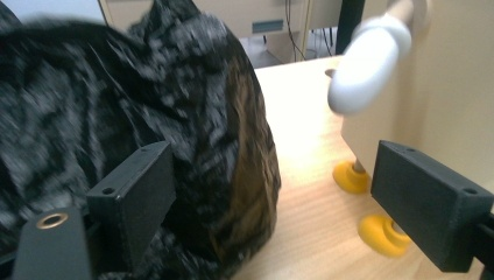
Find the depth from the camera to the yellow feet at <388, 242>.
24.1 cm
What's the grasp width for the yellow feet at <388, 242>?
2.7 cm
